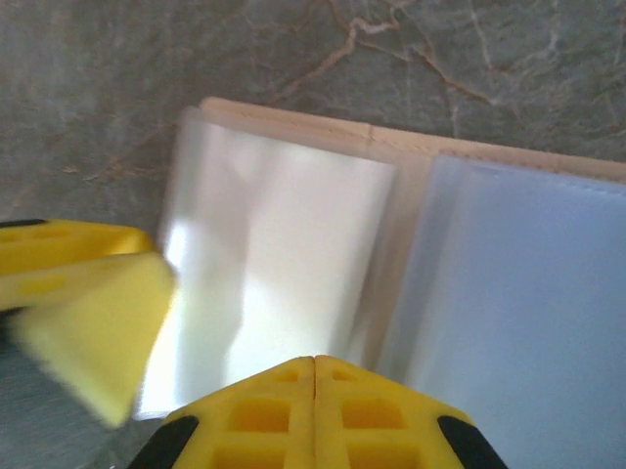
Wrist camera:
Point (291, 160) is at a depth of 11.5 cm.
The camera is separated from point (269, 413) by 7.2 cm.
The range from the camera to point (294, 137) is 11.6 cm.
